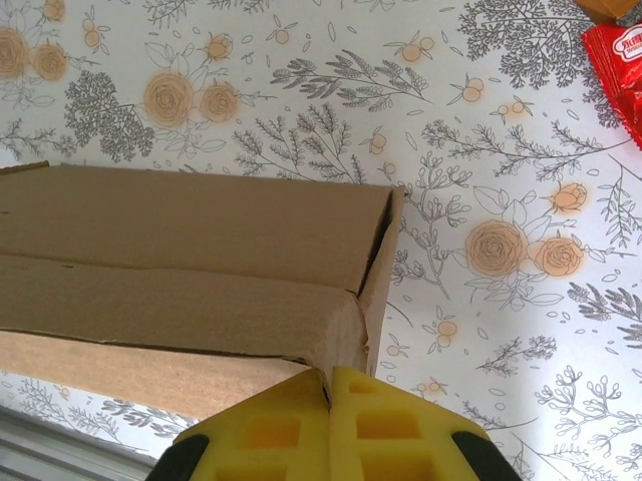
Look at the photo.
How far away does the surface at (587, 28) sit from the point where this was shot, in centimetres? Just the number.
23.6
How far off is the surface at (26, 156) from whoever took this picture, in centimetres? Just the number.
32.5
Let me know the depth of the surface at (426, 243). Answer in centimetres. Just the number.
27.4
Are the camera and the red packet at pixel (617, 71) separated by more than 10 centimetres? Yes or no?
Yes
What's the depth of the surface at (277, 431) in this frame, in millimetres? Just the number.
73
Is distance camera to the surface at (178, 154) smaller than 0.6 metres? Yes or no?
Yes
